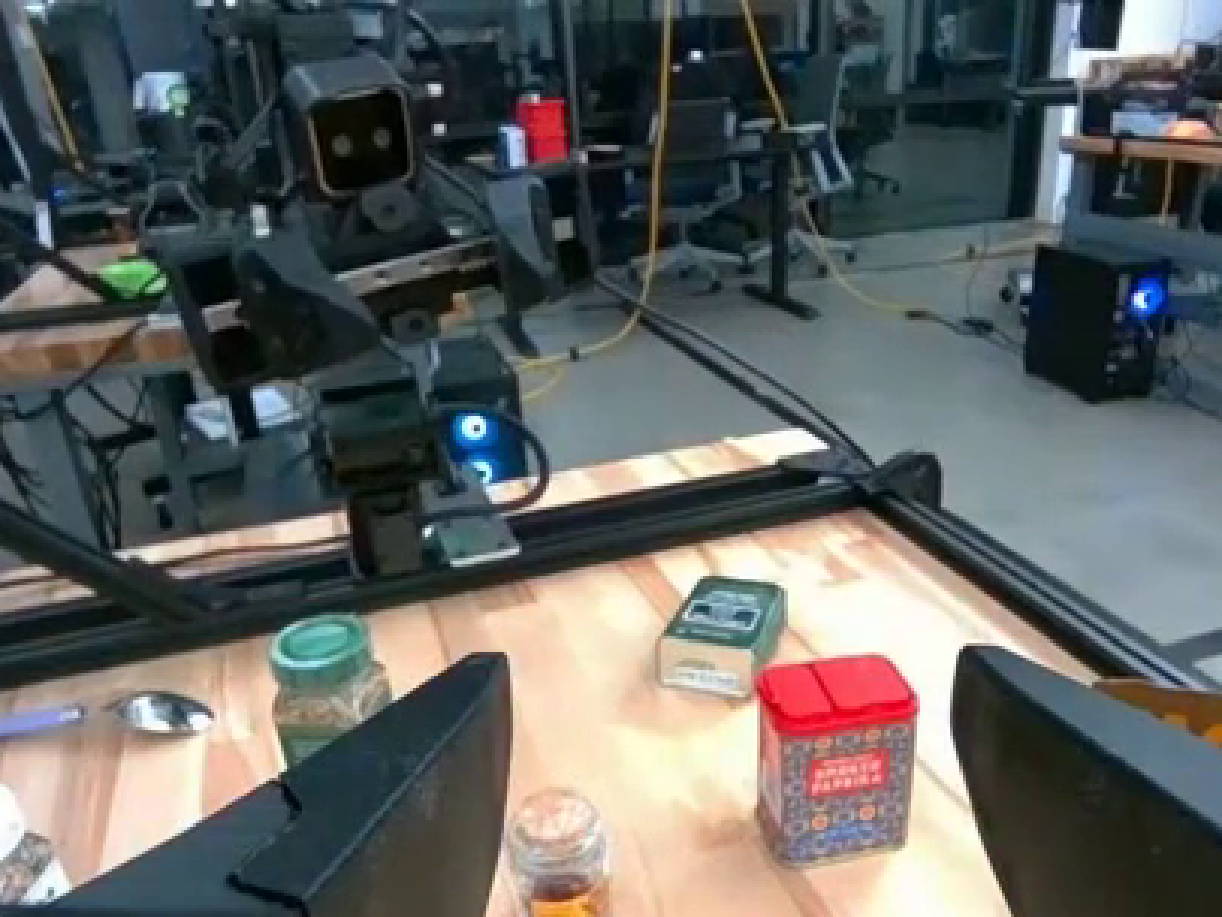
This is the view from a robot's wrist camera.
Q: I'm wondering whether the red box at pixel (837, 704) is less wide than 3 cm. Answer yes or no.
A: no
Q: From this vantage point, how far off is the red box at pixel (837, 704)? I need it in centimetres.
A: Its depth is about 41.9 cm.
